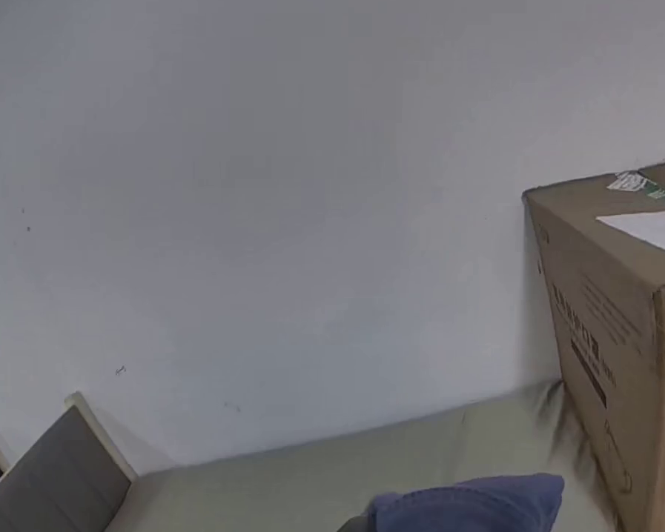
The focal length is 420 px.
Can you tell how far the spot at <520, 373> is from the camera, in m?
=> 0.986 metres, roughly.
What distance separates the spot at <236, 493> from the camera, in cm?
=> Somewhere near 104.0 centimetres.
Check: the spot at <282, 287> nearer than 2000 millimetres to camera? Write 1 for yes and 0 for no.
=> 1
